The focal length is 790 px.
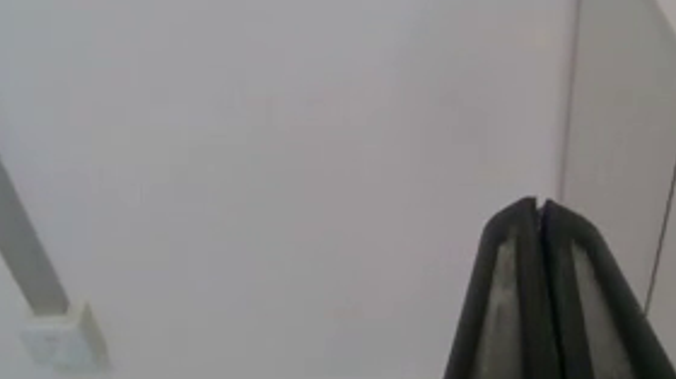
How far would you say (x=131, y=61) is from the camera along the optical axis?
81.4cm

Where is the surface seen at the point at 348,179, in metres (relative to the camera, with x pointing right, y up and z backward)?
(0.014, 0.010, -0.893)

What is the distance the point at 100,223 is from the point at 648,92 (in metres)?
0.645

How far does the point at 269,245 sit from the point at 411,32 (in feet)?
1.048

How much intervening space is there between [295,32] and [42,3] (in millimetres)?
225

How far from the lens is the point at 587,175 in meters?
0.734

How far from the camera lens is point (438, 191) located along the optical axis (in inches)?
35.32

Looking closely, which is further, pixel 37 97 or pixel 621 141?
pixel 37 97

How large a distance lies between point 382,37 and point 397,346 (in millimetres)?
461

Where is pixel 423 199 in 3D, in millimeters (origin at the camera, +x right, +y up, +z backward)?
(100, -11, -906)

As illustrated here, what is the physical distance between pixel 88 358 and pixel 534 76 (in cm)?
66.9

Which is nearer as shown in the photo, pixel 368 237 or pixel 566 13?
pixel 566 13

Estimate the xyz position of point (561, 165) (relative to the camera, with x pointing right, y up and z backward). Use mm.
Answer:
(252, 28, -868)

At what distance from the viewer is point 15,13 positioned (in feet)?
2.589

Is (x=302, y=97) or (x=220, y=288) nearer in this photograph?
(x=302, y=97)

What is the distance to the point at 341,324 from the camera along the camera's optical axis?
1.042 meters

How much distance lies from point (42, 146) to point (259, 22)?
10.78 inches

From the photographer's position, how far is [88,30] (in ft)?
2.615

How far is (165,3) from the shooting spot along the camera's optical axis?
0.775m

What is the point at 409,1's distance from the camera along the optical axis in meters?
0.759

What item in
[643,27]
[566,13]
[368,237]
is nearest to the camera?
[643,27]

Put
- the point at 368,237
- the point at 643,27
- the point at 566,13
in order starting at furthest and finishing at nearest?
1. the point at 368,237
2. the point at 566,13
3. the point at 643,27

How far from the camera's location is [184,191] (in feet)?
2.990
